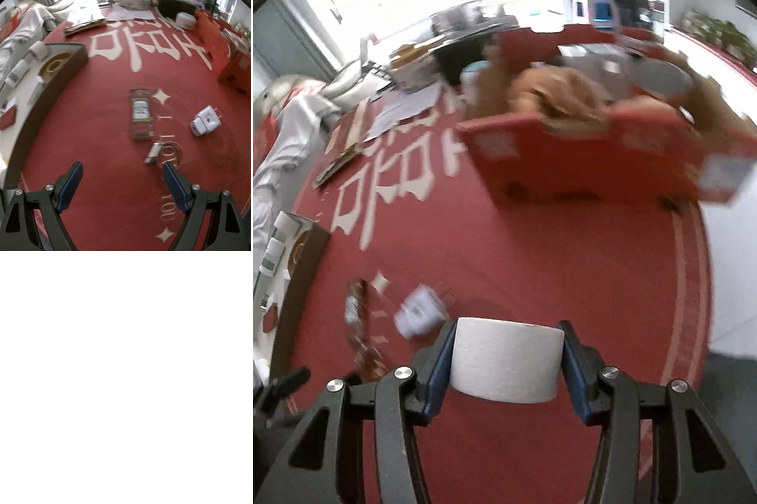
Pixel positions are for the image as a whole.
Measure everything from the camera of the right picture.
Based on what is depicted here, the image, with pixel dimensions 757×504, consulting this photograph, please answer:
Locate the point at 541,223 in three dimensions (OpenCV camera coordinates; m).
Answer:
(0.031, -0.024, 0.200)

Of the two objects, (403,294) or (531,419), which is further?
(403,294)

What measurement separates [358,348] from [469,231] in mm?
166

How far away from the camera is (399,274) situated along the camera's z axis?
217mm

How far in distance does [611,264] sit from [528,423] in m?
0.135

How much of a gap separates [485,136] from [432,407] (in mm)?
151

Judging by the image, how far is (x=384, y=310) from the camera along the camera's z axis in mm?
205

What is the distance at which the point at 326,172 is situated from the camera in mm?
330

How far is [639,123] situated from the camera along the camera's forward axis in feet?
0.376

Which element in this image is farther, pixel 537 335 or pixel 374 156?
pixel 374 156

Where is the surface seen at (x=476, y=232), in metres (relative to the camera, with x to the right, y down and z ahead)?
(-0.026, -0.018, 0.213)

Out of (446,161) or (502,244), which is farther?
(446,161)

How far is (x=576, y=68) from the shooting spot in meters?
0.207

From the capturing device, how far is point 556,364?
8.7cm

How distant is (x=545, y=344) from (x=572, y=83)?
24.2 centimetres

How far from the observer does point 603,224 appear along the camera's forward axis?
0.186m

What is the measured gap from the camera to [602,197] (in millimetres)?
190
